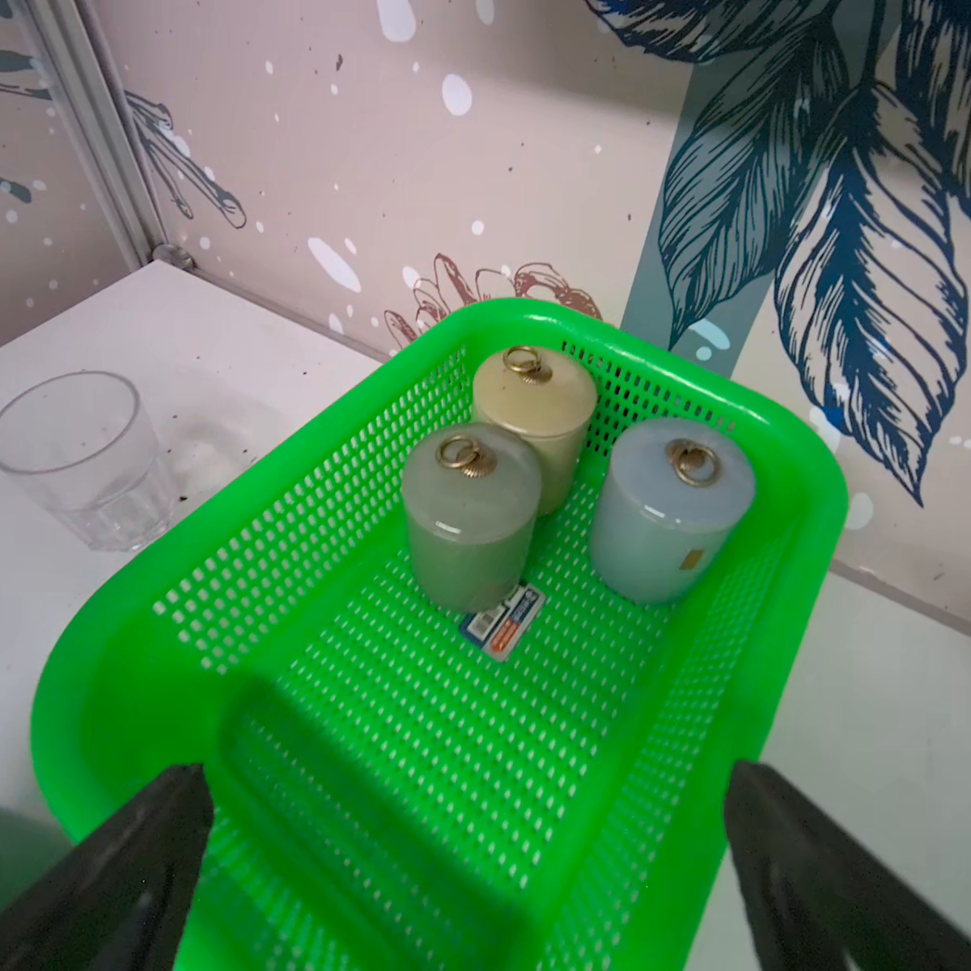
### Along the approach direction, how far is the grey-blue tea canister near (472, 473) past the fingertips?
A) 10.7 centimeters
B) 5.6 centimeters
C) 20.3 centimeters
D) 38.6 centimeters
C

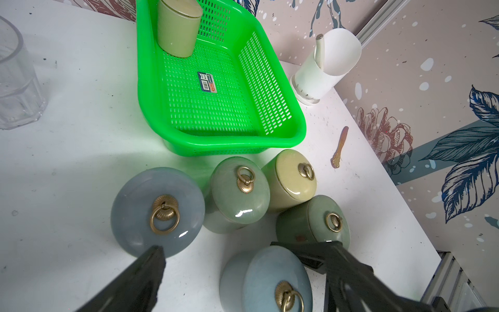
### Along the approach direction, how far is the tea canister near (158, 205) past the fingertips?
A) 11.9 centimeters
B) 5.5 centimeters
B

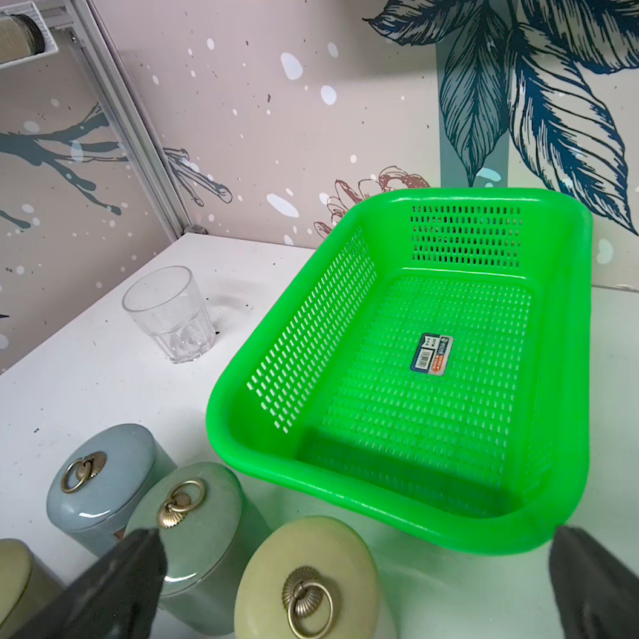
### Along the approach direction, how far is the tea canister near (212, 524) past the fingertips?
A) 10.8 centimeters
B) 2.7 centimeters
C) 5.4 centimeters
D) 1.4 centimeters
A

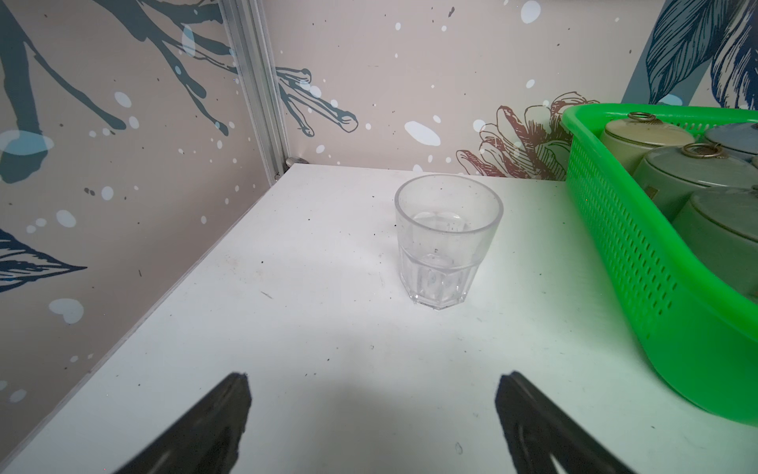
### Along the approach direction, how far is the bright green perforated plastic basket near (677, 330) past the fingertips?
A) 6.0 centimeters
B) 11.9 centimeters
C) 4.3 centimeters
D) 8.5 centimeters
A

